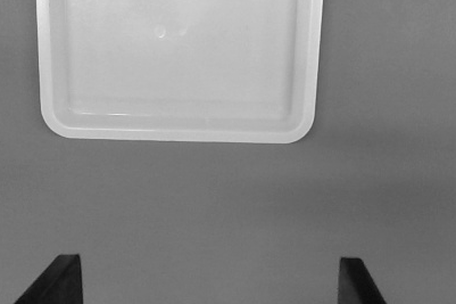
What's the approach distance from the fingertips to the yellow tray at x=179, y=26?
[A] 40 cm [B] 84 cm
[A]
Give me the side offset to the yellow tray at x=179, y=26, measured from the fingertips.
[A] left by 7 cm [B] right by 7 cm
[A]
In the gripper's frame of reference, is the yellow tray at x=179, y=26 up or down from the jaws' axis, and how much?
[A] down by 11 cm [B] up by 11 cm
[B]
